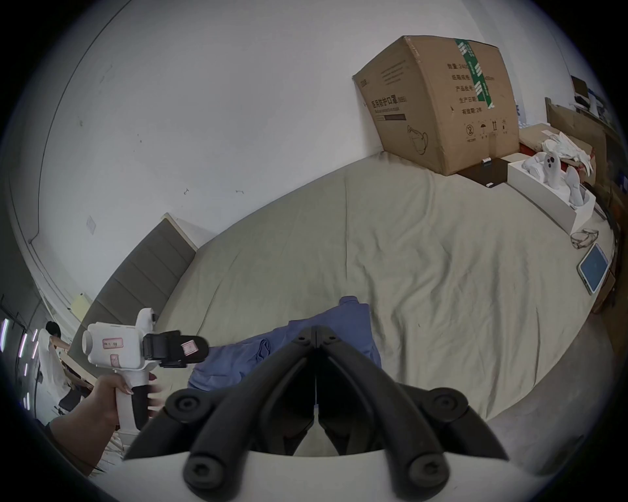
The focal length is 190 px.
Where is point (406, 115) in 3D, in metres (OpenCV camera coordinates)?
(0.364, -0.537, 0.543)

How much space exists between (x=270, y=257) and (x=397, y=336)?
1.542 ft

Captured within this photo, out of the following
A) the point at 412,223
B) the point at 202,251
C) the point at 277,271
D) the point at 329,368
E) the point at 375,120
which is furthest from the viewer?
the point at 202,251

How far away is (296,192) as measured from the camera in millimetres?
1036

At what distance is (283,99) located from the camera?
0.787 meters

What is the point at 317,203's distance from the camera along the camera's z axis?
77.3cm

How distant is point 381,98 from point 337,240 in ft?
2.417

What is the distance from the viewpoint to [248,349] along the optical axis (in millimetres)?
320

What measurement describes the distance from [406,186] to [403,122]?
0.329 meters

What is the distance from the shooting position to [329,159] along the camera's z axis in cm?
102.2

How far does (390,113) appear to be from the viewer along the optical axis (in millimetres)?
651

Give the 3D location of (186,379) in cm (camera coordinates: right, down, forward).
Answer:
(-35.3, 35.4, 35.2)

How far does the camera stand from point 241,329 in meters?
0.416

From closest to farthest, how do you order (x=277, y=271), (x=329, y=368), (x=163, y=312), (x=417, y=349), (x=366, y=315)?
(x=329, y=368) < (x=417, y=349) < (x=366, y=315) < (x=277, y=271) < (x=163, y=312)

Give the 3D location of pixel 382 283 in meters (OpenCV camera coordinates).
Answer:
(0.135, 0.062, 0.343)

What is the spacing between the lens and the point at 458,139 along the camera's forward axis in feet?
1.394

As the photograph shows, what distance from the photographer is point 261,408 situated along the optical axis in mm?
44

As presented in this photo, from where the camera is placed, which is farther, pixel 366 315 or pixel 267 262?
pixel 267 262

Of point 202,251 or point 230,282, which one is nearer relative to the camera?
point 230,282

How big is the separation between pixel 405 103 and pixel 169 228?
155.0 centimetres

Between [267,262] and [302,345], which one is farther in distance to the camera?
[267,262]

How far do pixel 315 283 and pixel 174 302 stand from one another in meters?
0.830

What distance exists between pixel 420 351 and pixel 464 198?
0.433 metres
